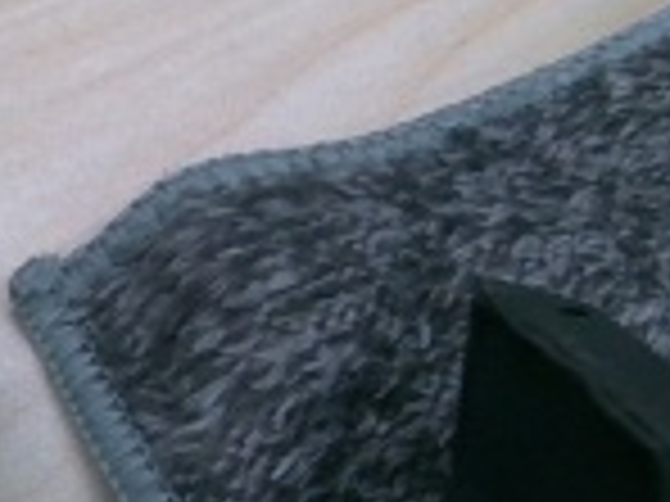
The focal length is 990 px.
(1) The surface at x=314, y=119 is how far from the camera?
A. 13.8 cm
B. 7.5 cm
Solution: A.
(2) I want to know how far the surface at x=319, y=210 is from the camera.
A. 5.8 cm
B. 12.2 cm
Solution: B.
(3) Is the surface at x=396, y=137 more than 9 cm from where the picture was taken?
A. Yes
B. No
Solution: A.
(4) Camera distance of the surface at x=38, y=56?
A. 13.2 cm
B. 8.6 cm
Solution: A.
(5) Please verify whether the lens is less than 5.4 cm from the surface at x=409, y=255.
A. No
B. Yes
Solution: A.
